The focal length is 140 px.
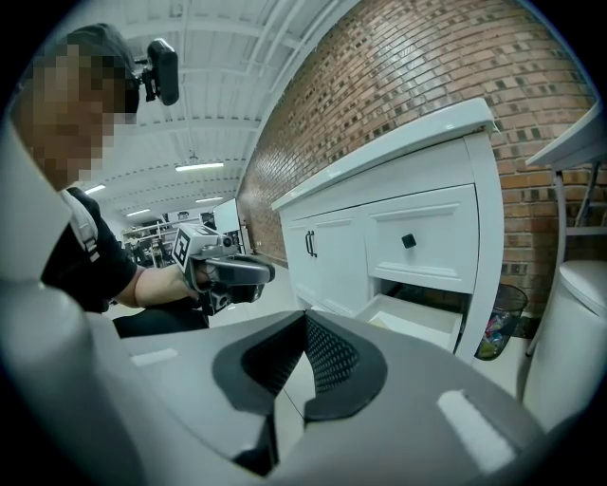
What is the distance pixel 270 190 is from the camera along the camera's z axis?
2.33m

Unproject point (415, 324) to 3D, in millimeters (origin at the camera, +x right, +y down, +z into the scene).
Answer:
(325, 246, 319)

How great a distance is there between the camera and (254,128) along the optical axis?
2.35 meters

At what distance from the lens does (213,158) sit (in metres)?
3.15

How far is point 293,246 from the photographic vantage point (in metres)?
0.88

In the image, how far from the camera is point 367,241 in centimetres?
41.2

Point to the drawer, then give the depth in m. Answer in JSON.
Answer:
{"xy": [410, 324], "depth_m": 0.328}

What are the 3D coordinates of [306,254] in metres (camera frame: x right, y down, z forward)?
(0.012, 0.080, 0.758)

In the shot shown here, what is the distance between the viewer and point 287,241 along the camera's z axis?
3.088 ft

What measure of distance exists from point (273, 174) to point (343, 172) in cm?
202.6

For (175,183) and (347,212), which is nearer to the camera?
(347,212)

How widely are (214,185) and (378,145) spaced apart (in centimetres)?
512.1

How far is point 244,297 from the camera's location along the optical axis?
0.24 meters

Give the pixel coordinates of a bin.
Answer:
(498, 333)

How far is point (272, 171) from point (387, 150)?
7.225 ft

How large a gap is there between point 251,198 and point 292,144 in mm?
2648

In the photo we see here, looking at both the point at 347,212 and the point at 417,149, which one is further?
the point at 347,212

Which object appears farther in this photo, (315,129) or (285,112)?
(285,112)

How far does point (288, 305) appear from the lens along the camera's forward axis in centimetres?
116.0
